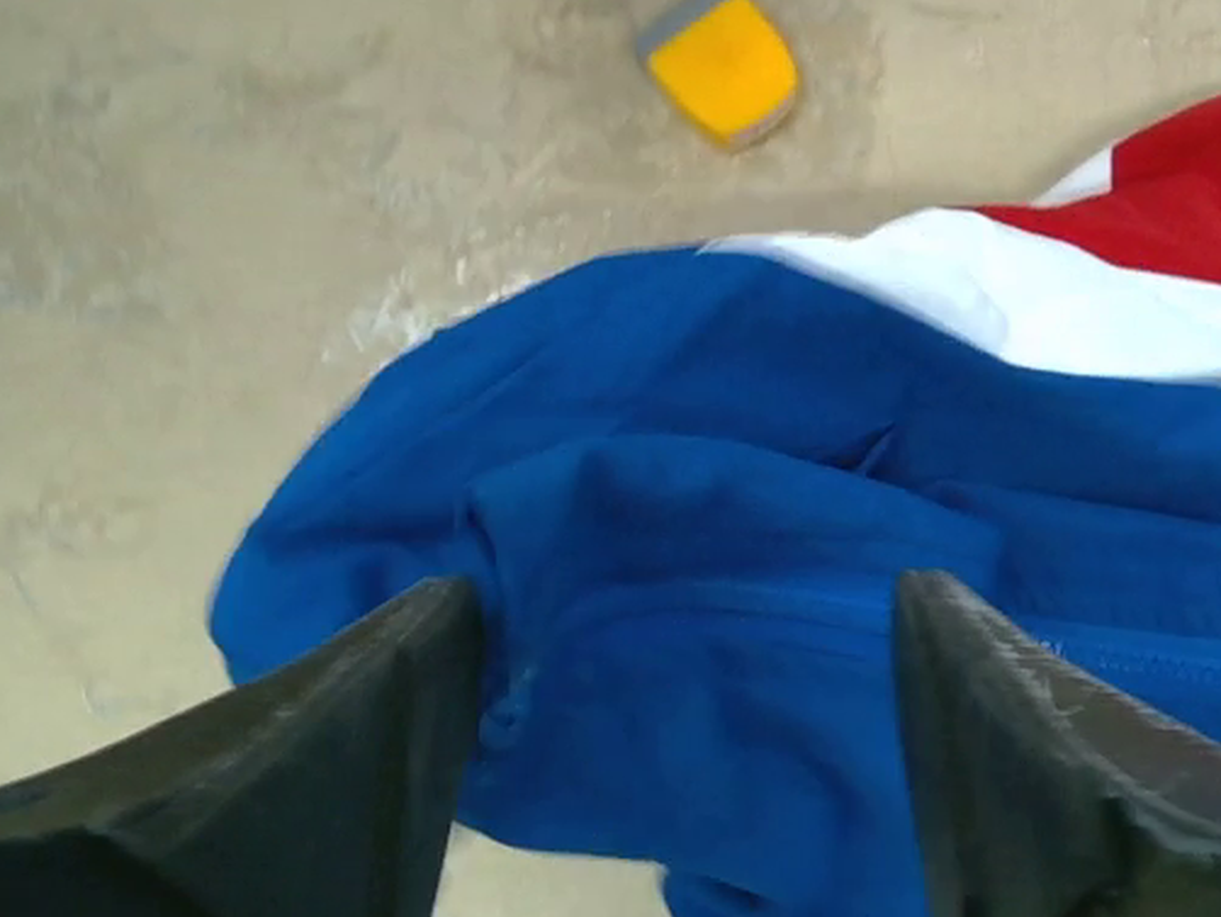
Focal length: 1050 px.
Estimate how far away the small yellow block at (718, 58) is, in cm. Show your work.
Real size ≈ 5.5 cm
Edges: (677, 6), (772, 126)
Apparent size = √((772 - 677)² + (126 - 6)²) = 153 px
Distance from the camera = focal length · real size / apparent size = 1050 · 5.5 / 153 = 37.7 cm
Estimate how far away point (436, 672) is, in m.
0.124
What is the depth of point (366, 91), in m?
0.396
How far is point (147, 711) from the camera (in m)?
0.359
